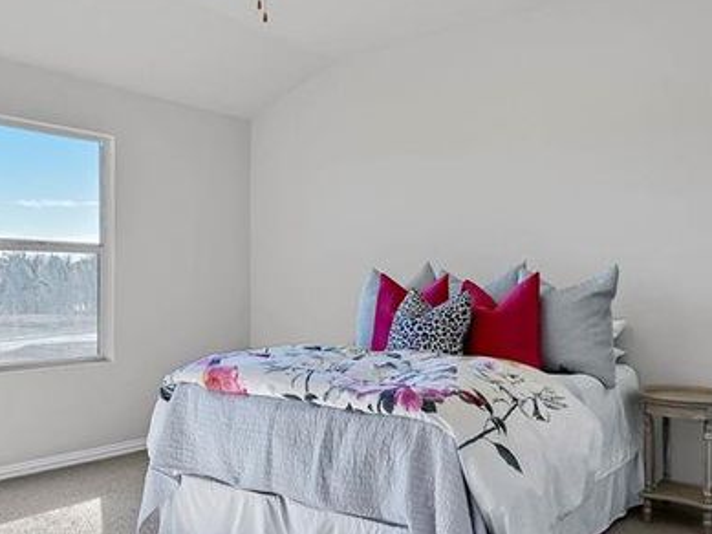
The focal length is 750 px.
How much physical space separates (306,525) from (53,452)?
7.77ft

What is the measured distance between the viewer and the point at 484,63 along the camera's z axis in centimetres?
430

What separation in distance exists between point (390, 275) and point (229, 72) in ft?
5.33

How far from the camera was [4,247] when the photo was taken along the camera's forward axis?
417cm

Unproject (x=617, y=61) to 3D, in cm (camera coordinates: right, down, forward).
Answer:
(131, -103, 383)

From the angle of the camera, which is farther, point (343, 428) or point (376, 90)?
point (376, 90)

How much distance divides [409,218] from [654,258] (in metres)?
1.46

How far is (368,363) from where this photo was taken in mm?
2807

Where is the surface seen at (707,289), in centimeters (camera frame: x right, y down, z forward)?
(164, 11, 353)

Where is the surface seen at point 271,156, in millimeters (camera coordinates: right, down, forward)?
(-588, -768, 5299)

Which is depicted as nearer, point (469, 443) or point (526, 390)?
point (469, 443)

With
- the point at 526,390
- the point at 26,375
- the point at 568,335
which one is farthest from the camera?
the point at 26,375

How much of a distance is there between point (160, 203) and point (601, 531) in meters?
3.22

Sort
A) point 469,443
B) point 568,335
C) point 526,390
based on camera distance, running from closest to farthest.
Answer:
point 469,443, point 526,390, point 568,335

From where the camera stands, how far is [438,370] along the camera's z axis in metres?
2.64

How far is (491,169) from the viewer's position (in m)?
4.25

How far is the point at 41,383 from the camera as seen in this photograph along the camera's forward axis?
420cm

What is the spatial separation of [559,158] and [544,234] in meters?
0.41

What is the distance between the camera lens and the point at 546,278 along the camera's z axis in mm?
4002

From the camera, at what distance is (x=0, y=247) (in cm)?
416

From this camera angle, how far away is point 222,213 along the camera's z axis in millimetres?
5223

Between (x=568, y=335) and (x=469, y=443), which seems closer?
(x=469, y=443)

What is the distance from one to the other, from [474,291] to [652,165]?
1.09m
